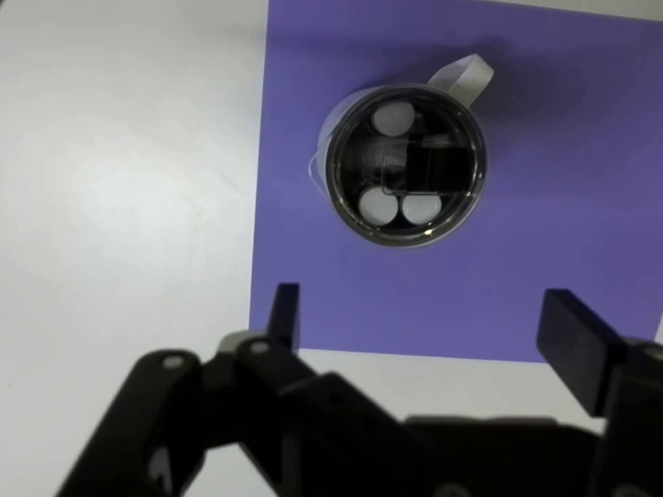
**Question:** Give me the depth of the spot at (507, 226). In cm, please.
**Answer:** 38.6 cm.

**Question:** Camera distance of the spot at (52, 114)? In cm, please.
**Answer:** 34.0 cm.

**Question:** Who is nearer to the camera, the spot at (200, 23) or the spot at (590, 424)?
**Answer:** The spot at (200, 23).

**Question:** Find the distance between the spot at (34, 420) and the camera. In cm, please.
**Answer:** 40.6 cm.

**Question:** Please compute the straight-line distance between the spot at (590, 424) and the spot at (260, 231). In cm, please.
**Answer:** 33.5 cm.

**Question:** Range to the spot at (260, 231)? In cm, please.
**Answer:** 37.3 cm.

